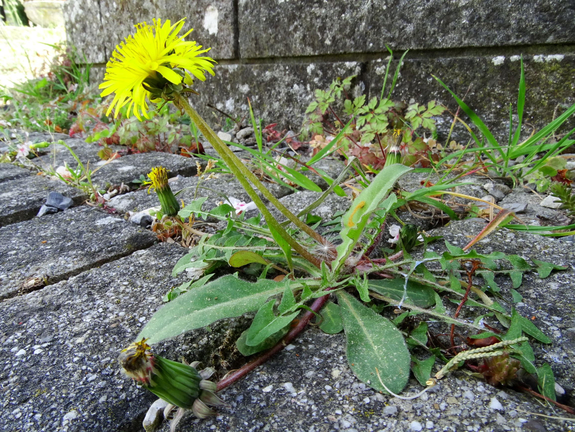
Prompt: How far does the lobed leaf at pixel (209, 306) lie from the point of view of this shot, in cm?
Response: 16.1 cm.

